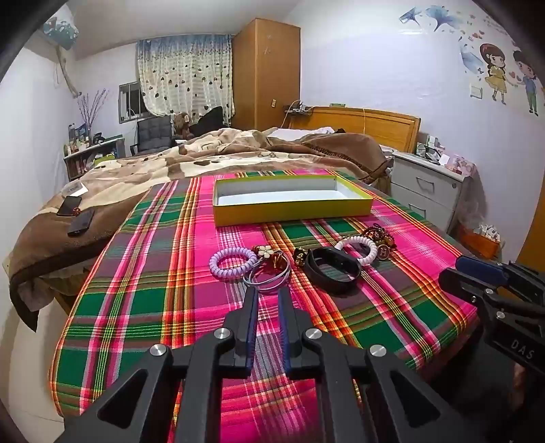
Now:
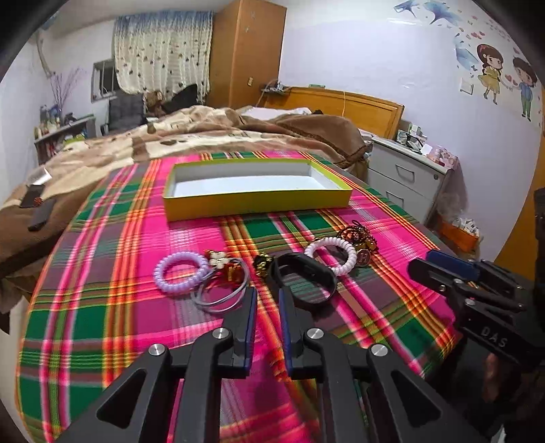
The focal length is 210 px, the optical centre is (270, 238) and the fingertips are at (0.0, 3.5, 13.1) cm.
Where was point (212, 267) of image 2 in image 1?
[260, 257]
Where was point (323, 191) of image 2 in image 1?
[347, 200]
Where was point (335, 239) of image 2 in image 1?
[358, 237]
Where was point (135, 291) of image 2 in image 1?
[192, 277]
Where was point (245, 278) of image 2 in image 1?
[287, 266]
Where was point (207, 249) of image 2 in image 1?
[254, 245]
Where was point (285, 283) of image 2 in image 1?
[321, 270]
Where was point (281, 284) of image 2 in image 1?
[318, 270]
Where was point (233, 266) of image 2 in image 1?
[277, 256]
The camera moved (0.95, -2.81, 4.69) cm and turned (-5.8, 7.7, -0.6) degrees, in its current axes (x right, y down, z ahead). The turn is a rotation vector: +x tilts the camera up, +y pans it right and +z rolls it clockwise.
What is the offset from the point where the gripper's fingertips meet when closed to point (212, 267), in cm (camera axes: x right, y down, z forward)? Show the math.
Same point in image 1: (260, 257)
Lens distortion: small
Without the rotation = (260, 257) rotated by (5.8, -7.7, 0.6) degrees = (231, 236)
Disparity in y = 236 - 267 = -31 px
Pixels from centre = 236 - 238 = -2 px
Depth = (focal length * move down - pixels from centre * move ahead) / disparity = (210 * (-2.81) - (-2) * 4.69) / (-31) = (-590.1 - (-9.38)) / (-31) = -580.72 / (-31) = 18.7 cm
Right of the camera: about -5.3 cm
Down from the camera: about 2.7 cm
From the fingertips = (right, down, depth) - fingertips = (-5.3, 2.7, 18.7) - (0.0, 3.5, 13.1) = (-5.3, -0.8, 5.6) cm
Is that point where the fingertips would close? no
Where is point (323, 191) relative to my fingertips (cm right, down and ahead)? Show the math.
Same point in image 1: (347, 200)
Lens distortion: small
Without the rotation = (347, 200) rotated by (5.8, -7.7, 0.6) degrees = (318, 180)
Disparity in y = 180 - 191 = -11 px
Pixels from centre = 180 - 238 = -58 px
Depth = (focal length * move down - pixels from centre * move ahead) / disparity = (210 * (-2.81) - (-58) * 4.69) / (-11) = (-590.1 - (-272.02)) / (-11) = -318.08 / (-11) = 28.9 cm
Right of the camera: about 7.6 cm
Down from the camera: about -6.7 cm
From the fingertips = (right, down, depth) - fingertips = (7.6, -6.7, 28.9) - (0.0, 3.5, 13.1) = (7.6, -10.2, 15.8) cm
Is that point where the fingertips would close? no
